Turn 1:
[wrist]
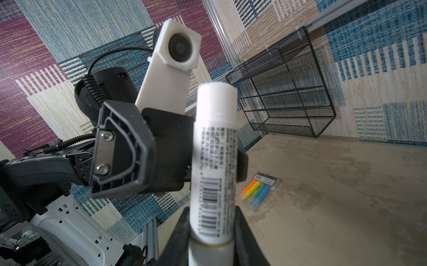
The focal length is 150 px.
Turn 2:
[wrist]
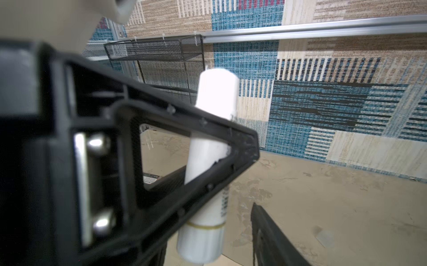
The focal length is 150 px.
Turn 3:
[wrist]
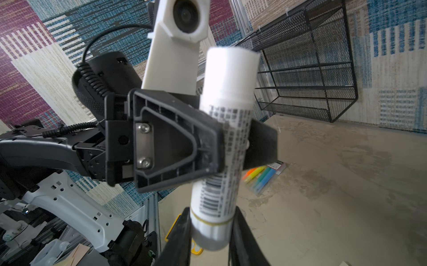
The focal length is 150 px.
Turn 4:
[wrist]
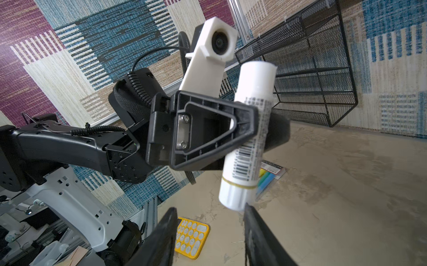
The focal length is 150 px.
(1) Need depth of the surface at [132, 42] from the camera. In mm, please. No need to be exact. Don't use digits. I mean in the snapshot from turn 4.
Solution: five hundred ninety-three millimetres
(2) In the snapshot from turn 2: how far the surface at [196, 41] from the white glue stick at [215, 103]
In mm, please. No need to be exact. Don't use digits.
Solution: four hundred ninety-three millimetres
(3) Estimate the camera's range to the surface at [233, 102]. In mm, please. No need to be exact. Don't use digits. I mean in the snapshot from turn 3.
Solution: sixty-one millimetres
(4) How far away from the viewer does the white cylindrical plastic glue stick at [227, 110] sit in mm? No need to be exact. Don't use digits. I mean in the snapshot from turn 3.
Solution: sixty-one millimetres
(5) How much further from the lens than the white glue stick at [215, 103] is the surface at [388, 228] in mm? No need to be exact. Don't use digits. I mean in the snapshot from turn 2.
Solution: two hundred sixty millimetres
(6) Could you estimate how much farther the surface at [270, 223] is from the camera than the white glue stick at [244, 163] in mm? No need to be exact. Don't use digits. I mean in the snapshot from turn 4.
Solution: two hundred seventy-four millimetres
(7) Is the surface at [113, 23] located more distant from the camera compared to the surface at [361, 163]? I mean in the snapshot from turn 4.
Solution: yes
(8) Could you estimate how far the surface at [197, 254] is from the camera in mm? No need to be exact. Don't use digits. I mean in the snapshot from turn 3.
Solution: three hundred eighty-six millimetres
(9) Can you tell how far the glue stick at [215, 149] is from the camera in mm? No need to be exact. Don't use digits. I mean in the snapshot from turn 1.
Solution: sixty-eight millimetres
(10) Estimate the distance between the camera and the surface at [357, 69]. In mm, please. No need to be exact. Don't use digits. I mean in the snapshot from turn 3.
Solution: four hundred forty-eight millimetres
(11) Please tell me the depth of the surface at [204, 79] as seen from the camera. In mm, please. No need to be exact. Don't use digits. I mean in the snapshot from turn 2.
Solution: eighty-one millimetres
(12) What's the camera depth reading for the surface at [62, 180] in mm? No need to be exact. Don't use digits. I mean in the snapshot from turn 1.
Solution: two hundred thirty-two millimetres
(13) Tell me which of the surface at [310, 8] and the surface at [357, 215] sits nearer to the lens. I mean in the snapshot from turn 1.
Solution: the surface at [357, 215]
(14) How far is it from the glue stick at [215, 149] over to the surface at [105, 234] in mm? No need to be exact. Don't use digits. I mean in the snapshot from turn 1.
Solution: four hundred seventy-one millimetres
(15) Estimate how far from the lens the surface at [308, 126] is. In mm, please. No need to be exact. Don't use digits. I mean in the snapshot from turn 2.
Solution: five hundred twenty-two millimetres
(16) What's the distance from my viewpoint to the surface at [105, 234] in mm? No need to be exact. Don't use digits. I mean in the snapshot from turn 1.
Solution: three hundred seventy-seven millimetres
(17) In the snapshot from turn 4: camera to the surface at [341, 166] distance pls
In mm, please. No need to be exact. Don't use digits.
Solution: four hundred five millimetres
